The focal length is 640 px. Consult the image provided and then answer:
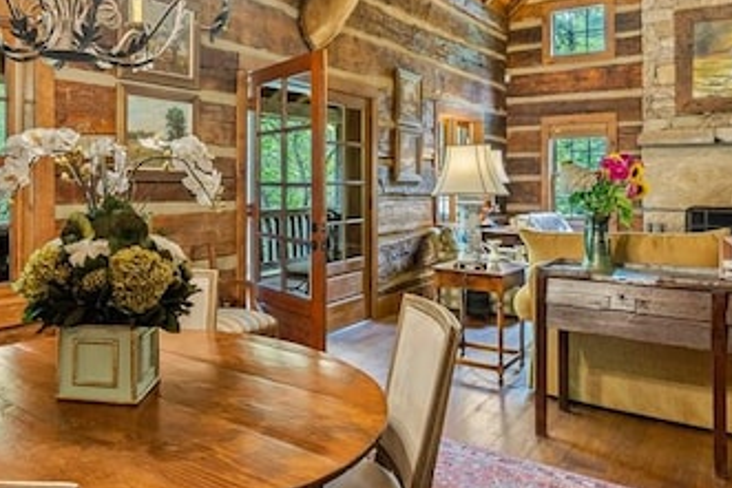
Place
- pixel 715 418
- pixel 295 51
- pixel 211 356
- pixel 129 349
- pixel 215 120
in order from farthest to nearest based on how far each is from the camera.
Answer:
pixel 295 51 > pixel 215 120 > pixel 715 418 > pixel 211 356 > pixel 129 349

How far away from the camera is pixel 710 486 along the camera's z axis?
317 centimetres

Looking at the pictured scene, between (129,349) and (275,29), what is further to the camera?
(275,29)

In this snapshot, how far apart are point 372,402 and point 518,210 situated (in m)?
7.59

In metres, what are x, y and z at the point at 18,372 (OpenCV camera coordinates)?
(-0.98, 0.37, 1.70)

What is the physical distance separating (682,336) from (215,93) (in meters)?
2.77

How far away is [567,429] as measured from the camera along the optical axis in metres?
3.72

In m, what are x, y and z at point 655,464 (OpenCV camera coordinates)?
(1.25, 0.97, 3.36)

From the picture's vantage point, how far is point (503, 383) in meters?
4.35

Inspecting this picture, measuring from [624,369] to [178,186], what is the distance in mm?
2660

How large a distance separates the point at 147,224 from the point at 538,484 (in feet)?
7.16

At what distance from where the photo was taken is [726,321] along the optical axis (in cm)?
325

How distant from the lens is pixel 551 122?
8.70 m

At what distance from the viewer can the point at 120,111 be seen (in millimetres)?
3233

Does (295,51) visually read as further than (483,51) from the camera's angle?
No

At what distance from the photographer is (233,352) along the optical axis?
203 cm

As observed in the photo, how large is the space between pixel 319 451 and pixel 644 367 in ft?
9.74

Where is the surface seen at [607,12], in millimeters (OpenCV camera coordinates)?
(2854, -2876, 8288)

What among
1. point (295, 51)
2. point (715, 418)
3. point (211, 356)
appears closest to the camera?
point (211, 356)

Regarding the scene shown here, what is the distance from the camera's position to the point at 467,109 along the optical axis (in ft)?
25.7

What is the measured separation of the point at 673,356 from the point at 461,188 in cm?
158

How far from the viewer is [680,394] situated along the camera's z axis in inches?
150

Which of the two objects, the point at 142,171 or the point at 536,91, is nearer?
the point at 142,171
